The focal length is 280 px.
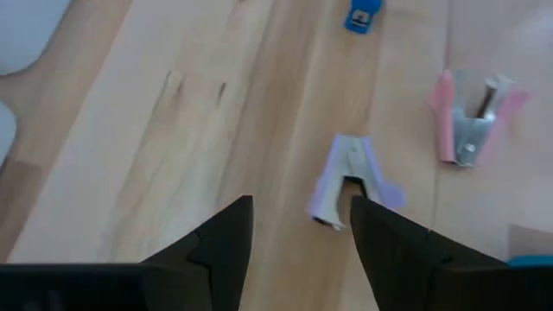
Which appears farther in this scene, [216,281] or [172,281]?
[216,281]

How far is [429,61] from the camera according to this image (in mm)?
187

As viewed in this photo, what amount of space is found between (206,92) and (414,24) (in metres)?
0.152

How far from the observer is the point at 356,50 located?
7.39 inches

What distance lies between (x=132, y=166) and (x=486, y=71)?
23.4cm

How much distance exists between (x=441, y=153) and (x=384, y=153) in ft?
0.108

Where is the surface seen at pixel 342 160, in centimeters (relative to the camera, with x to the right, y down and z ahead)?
(3.5, 0.1, 15.3)

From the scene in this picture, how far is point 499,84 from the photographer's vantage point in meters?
0.183

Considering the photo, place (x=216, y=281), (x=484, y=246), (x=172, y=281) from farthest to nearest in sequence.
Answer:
(x=484, y=246)
(x=216, y=281)
(x=172, y=281)

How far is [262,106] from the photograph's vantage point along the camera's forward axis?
0.174 meters

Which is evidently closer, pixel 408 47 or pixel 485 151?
pixel 485 151

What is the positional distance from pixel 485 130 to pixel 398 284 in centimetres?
13.1

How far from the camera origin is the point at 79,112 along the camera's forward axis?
0.169 m

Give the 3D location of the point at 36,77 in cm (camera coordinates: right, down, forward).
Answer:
(-15.3, -5.1, 17.5)

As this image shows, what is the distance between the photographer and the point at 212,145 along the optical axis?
0.166m

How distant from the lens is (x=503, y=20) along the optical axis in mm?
199

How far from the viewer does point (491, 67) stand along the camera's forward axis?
0.614 ft

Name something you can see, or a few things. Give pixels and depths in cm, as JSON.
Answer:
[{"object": "lilac staple remover", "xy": [351, 173], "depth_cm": 15.1}]
